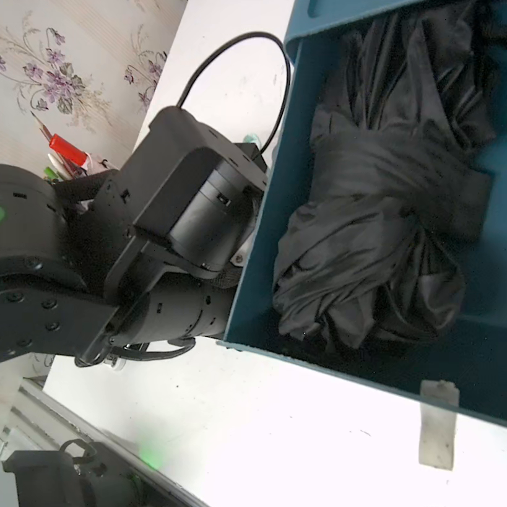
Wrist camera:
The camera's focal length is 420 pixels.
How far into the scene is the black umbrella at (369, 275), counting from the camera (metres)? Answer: 0.164 metres.
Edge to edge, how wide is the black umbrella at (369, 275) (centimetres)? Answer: 8.0 centimetres.
